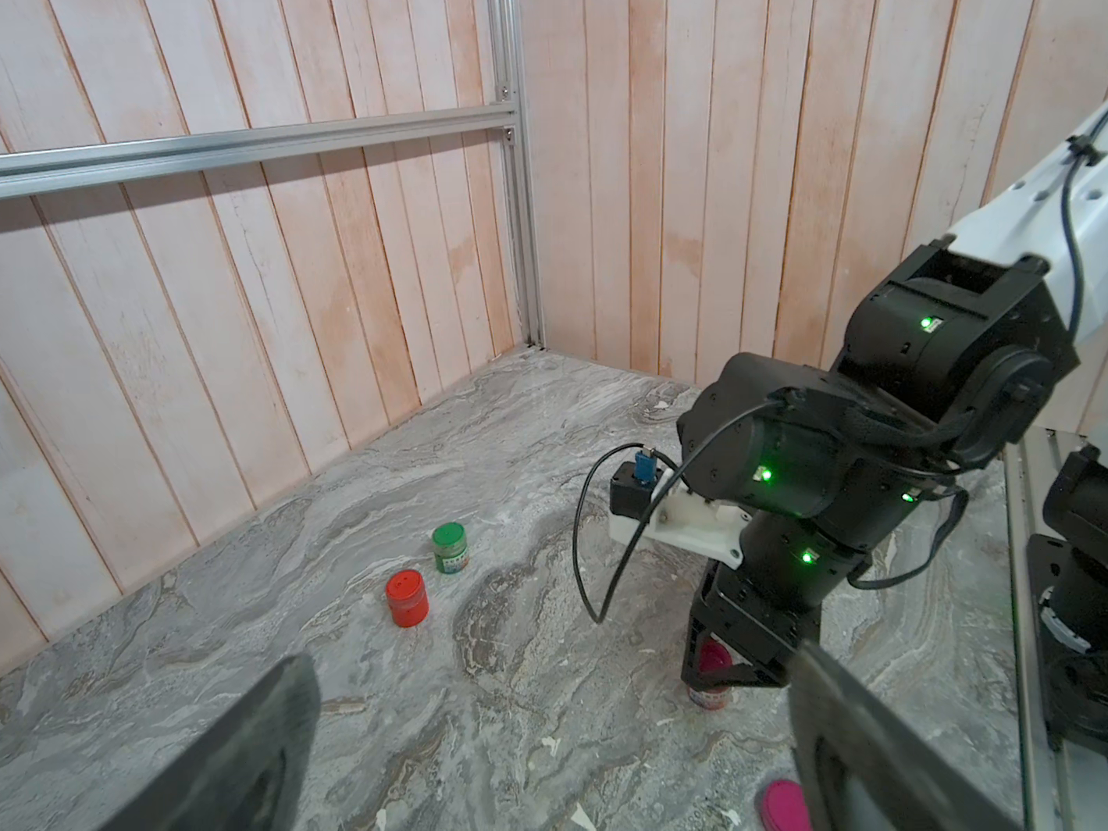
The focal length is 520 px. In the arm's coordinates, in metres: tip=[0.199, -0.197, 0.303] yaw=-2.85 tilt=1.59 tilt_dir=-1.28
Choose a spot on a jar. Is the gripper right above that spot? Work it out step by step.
Jar: at (710, 661)
Going straight down, the gripper lands: below the image
Gap right in the image ≈ 0.081 m
Gap up in the image ≈ 0.176 m
Image right, in the arm's axes = (cos(yaw), sin(yaw)) = (cos(-2.85), sin(-2.85)) = (-0.958, -0.287)
Image up, in the arm's axes = (-sin(yaw), cos(yaw)) = (0.287, -0.958)
Move = gap right × image right + gap up × image up = 0.081 × (-0.958, -0.287) + 0.176 × (0.287, -0.958) = (-0.027, -0.192) m
New position = tip + move = (0.199, -0.197) + (-0.027, -0.192) = (0.172, -0.389) m
Length of the move = √((-0.027)² + (-0.192)²) = 0.194 m
Lined up (within 0.02 m)? 0.194 ≥ 0.02, so no
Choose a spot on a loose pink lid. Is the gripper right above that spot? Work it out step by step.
Loose pink lid: at (785, 803)
Going straight down, the gripper lands: below the image
Gap right in the image ≈ 0.111 m
Gap up in the image ≈ 0.116 m
Image right, in the arm's axes = (cos(yaw), sin(yaw)) = (cos(-2.85), sin(-2.85)) = (-0.958, -0.287)
Image up, in the arm's axes = (-sin(yaw), cos(yaw)) = (0.287, -0.958)
Move = gap right × image right + gap up × image up = 0.111 × (-0.958, -0.287) + 0.116 × (0.287, -0.958) = (-0.073, -0.143) m
New position = tip + move = (0.199, -0.197) + (-0.073, -0.143) = (0.126, -0.340) m
Length of the move = √((-0.073)² + (-0.143)²) = 0.161 m
Lined up (within 0.02 m)? 0.161 ≥ 0.02, so no
